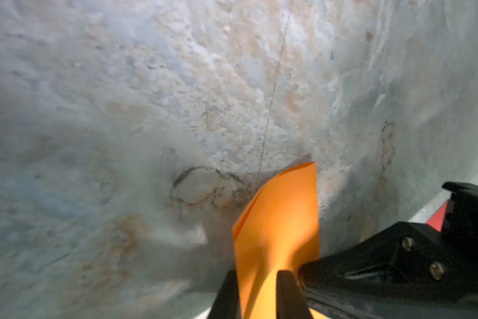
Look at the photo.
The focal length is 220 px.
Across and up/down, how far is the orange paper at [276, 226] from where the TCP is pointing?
Right: 0.8 cm / up: 1.6 cm.
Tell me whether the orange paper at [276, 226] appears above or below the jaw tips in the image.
Above.
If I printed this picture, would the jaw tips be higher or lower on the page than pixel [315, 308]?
Higher.
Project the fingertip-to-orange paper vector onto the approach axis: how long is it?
Around 1.5 cm.
